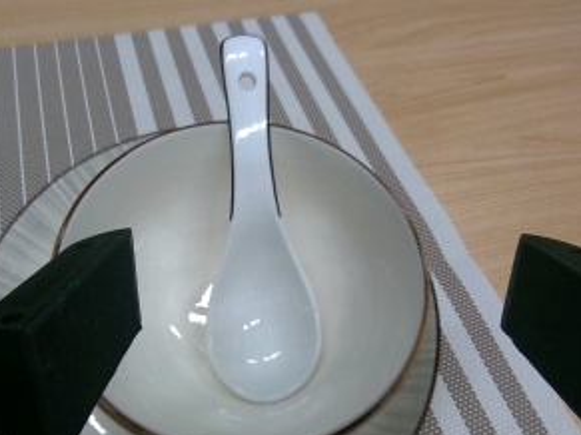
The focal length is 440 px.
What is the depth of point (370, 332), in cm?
15.4
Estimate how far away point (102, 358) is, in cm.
8.1
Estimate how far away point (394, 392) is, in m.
0.119
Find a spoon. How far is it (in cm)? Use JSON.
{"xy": [262, 312], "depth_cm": 16.9}
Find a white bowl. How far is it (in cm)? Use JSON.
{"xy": [158, 194], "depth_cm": 16.6}
